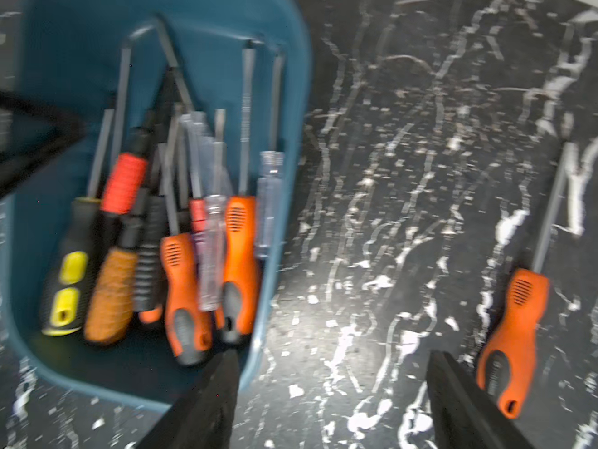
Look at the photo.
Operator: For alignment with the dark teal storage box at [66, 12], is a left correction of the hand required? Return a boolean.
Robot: True
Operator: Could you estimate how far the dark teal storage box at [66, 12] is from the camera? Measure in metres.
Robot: The dark teal storage box at [66, 12] sits 0.187 m from the camera.
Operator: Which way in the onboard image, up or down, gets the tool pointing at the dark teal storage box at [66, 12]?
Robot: Pointing the TCP at the dark teal storage box at [66, 12] means moving it in the image up.
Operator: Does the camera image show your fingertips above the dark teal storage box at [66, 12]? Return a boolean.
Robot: False.
